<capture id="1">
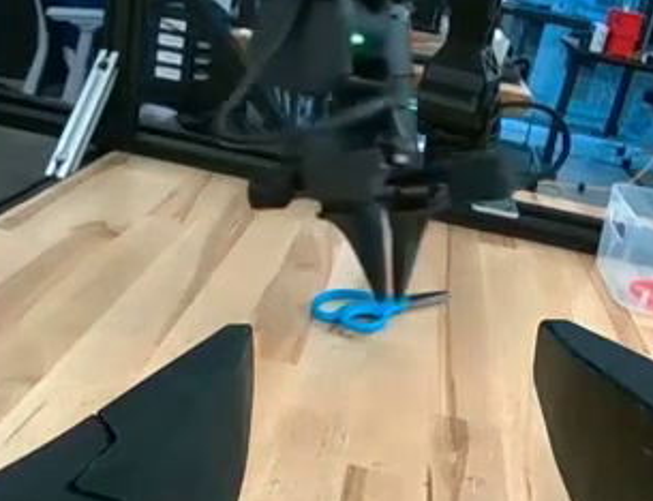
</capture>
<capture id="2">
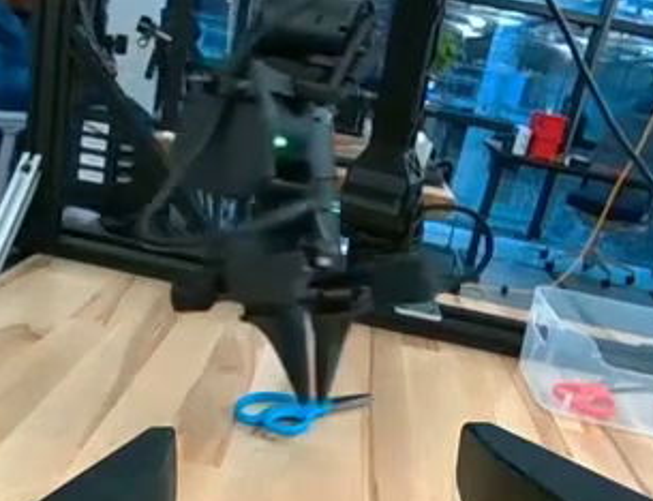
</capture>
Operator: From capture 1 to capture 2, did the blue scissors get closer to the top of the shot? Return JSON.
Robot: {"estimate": "no"}
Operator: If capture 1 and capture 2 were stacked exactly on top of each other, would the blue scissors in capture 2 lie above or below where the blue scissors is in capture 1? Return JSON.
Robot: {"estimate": "below"}
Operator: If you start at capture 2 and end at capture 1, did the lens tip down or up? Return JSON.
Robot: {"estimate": "down"}
